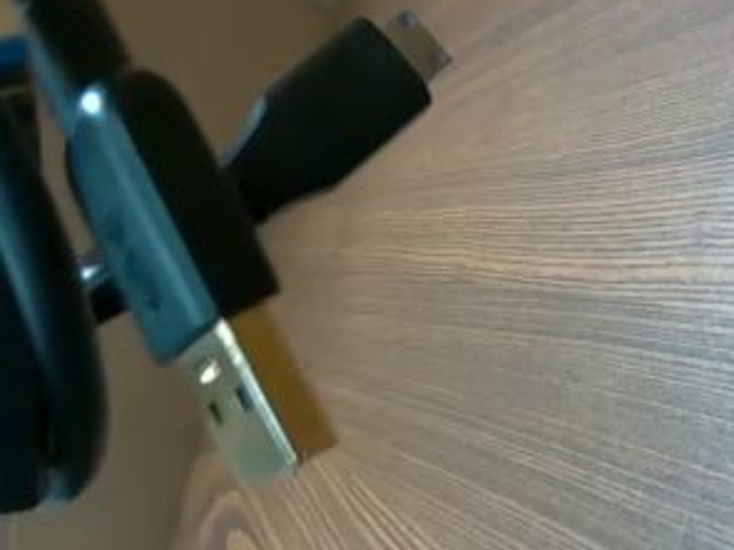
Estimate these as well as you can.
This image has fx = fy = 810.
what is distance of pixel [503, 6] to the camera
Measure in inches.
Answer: 18.3 inches
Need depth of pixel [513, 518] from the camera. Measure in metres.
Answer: 0.301 metres
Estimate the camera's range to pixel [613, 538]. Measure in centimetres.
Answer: 25.1 centimetres
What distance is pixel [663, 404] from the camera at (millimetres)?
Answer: 250 millimetres
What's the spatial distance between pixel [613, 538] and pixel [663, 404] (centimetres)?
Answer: 4.6 centimetres
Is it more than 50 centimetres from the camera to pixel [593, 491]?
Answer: no
